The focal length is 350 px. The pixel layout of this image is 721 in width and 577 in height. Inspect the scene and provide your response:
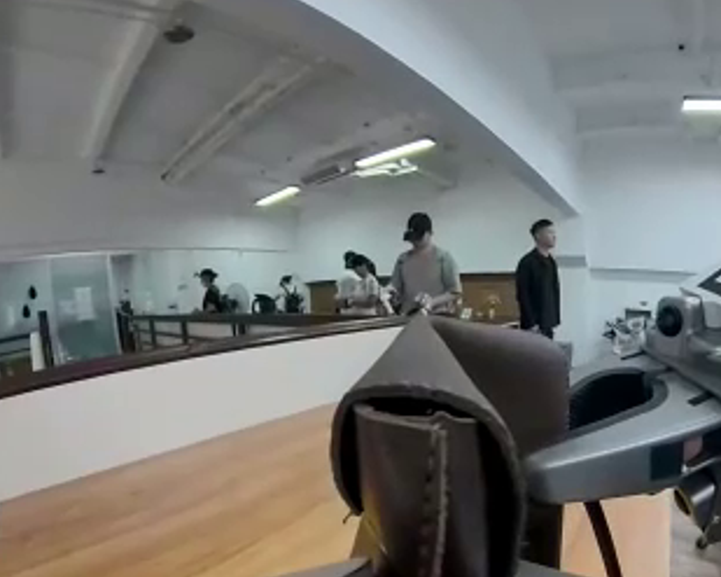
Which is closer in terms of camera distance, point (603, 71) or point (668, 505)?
point (668, 505)

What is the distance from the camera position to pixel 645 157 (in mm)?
3449

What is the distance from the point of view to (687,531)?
1.016m

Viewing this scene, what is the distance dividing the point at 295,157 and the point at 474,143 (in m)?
4.149

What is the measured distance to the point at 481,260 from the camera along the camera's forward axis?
4.979m

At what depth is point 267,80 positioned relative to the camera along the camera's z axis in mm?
3790

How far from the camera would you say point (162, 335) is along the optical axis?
4570 millimetres

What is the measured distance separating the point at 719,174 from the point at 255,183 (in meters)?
7.110

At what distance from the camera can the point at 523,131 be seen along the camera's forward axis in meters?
2.599

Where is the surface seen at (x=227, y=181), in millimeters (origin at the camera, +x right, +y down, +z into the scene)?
(-2529, -2092, 6816)

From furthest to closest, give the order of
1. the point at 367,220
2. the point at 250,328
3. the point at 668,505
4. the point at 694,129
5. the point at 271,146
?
the point at 367,220 → the point at 271,146 → the point at 694,129 → the point at 250,328 → the point at 668,505

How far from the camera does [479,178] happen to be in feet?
16.589

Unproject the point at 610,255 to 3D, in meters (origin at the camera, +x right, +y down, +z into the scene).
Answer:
(2.979, -0.536, 3.717)

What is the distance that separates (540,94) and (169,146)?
17.003 ft

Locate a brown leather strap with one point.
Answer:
[435,550]

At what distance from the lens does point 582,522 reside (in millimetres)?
409

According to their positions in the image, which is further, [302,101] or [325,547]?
[302,101]

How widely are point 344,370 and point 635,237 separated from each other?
4.112m
